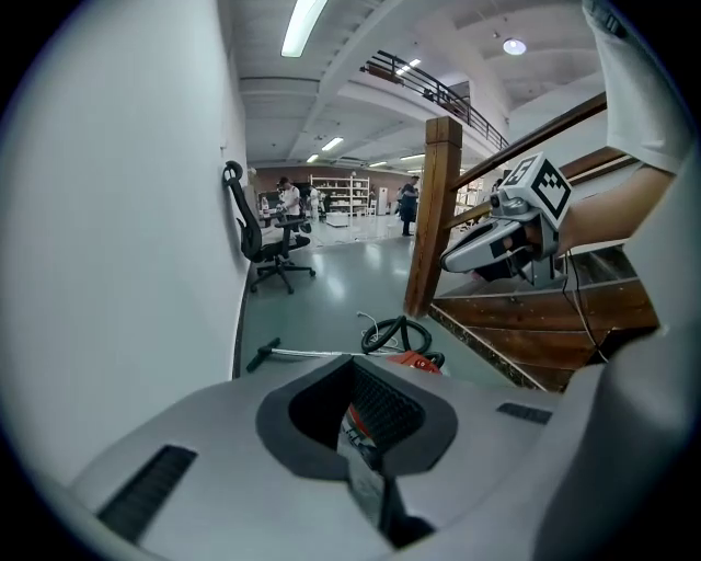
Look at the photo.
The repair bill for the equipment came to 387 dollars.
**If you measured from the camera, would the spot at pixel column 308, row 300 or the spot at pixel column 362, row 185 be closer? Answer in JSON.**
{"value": "spot at pixel column 308, row 300"}

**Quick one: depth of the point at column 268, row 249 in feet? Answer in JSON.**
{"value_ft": 4.1}

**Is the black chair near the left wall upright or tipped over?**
The black chair is upright.

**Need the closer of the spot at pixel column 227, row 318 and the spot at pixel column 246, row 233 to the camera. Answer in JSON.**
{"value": "spot at pixel column 227, row 318"}

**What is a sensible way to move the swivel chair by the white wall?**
Roll it gently on its casters.

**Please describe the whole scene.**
The view looks past a gripper into a large indoor workspace with a smooth floor, white walls and ceiling lights. A black chair stands by the wall on the left, and a wooden staircase with a railing is on the right, where an arm holds a device with black-and-white markers. People and shelves can be seen in the background.

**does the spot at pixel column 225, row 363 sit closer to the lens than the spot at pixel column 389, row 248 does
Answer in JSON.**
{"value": true}

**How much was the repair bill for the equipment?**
The repair bill was 387 dollars.

